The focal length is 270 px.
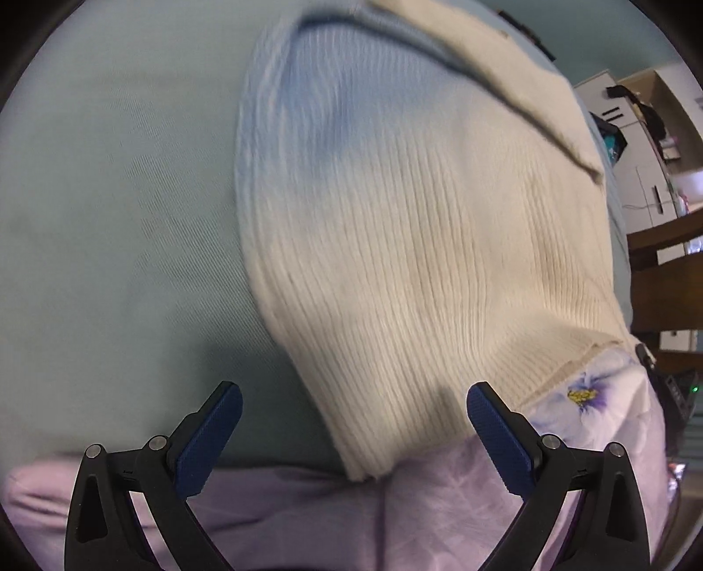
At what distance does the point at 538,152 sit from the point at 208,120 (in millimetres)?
313

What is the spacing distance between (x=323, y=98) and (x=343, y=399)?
176 mm

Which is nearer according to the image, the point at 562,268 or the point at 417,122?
the point at 417,122

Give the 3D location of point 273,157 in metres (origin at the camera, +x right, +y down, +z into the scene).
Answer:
(-0.044, -0.076, 0.123)

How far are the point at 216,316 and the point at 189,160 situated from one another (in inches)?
3.29

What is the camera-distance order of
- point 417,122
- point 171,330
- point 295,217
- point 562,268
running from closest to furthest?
1. point 171,330
2. point 295,217
3. point 417,122
4. point 562,268

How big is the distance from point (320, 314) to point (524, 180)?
0.22 meters

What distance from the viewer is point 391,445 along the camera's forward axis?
5.20 inches

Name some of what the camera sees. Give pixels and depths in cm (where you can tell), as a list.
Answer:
- lilac floral quilt [308, 518]
- cream ribbed knit garment [418, 229]: 14.4 cm
- pale green bed sheet [110, 198]

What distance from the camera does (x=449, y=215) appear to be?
15.1cm

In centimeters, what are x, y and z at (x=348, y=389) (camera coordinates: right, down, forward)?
(-0.4, 4.3, 12.8)

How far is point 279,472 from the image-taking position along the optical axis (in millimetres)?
116

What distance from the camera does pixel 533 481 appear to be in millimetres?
51

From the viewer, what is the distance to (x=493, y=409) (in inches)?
3.34

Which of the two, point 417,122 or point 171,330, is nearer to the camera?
point 171,330

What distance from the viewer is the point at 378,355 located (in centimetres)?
13.3

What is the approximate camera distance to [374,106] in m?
0.14

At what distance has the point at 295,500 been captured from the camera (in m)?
0.12
